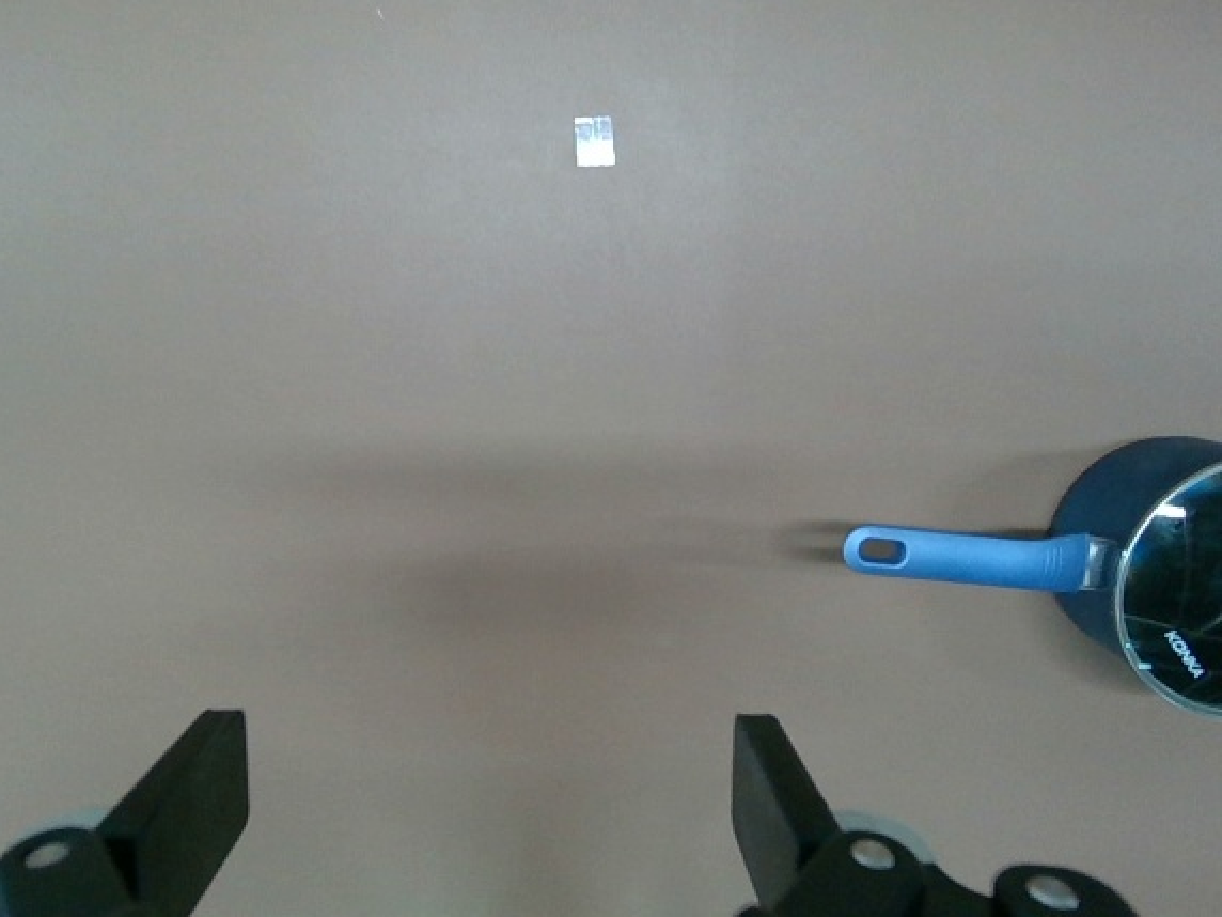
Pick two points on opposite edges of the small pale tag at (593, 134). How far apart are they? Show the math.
Real size ≈ 3.4 cm
Opposite edges: (592, 115), (596, 168)
Apparent size = √((596 - 592)² + (168 - 115)²) = 53 px
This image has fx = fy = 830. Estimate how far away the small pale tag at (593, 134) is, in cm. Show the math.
Distance = focal length × real size / apparent size = 830 × 3.4 / 53 = 53.2 cm
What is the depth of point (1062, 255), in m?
0.546
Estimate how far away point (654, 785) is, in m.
0.610
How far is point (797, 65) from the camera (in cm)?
53.0
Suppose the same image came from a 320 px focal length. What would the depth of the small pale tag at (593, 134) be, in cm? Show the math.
Distance = focal length × real size / apparent size = 320 × 3.4 / 53 = 20.5 cm
